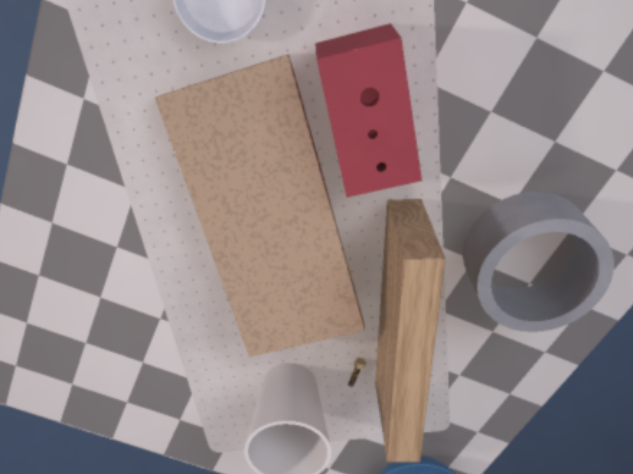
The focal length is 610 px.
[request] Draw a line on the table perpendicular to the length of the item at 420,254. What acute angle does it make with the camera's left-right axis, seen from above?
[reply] approx. 2°
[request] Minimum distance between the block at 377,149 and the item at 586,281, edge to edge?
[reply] approx. 3.0 inches
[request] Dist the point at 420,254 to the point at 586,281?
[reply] approx. 6.1 inches
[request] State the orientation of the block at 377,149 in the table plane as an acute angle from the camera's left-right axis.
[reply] approx. 77°
